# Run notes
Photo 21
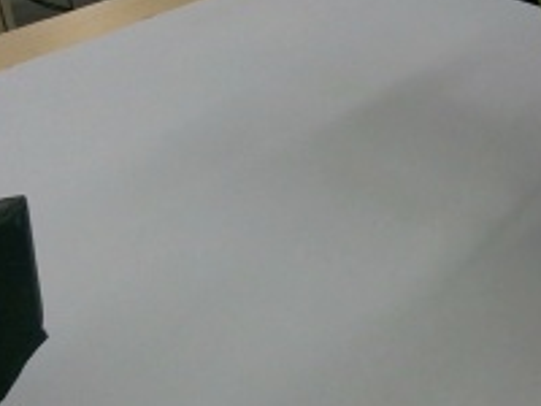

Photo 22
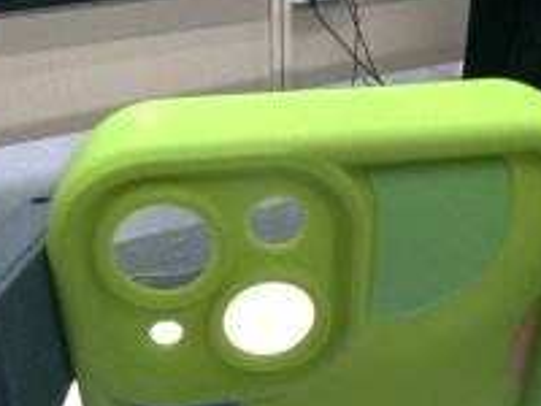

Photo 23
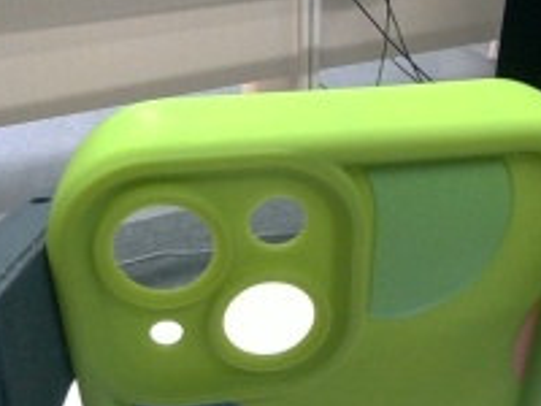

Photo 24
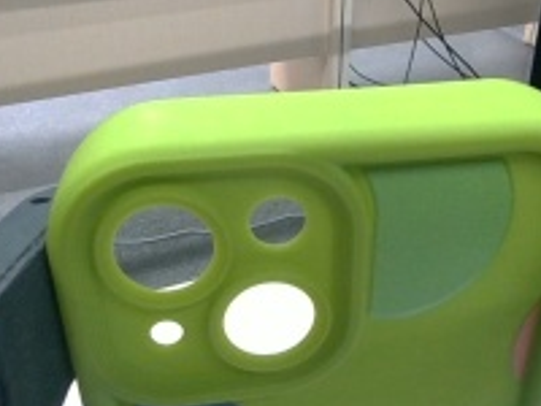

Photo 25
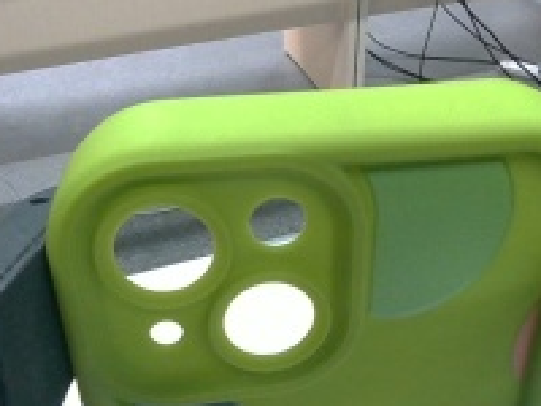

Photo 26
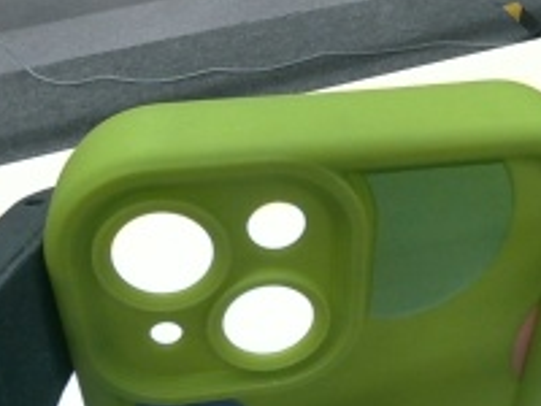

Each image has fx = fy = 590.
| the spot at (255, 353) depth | 7.6 cm |
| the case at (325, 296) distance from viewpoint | 7.3 cm |
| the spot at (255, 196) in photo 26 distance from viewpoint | 6.6 cm |
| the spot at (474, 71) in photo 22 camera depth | 140.3 cm |
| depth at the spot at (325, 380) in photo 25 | 8.1 cm |
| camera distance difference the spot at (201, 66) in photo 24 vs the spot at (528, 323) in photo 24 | 148.7 cm |
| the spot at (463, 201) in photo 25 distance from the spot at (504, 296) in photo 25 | 1.7 cm |
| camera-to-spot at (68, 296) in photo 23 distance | 7.8 cm |
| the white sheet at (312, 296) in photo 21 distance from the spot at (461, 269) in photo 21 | 7.7 cm |
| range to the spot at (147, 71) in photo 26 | 143.0 cm |
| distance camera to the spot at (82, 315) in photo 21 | 26.0 cm |
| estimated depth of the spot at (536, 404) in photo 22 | 9.5 cm |
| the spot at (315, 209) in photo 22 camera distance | 7.5 cm |
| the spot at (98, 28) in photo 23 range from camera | 142.9 cm |
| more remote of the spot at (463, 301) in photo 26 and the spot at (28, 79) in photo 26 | the spot at (28, 79) in photo 26 |
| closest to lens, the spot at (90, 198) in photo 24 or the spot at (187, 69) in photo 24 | the spot at (90, 198) in photo 24 |
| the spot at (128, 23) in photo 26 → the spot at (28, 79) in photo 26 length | 31.5 cm |
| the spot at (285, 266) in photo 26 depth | 7.0 cm |
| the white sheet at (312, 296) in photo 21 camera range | 27.4 cm |
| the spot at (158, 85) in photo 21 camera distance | 40.8 cm |
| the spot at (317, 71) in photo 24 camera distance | 177.2 cm |
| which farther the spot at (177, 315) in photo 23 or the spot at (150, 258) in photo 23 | the spot at (150, 258) in photo 23 |
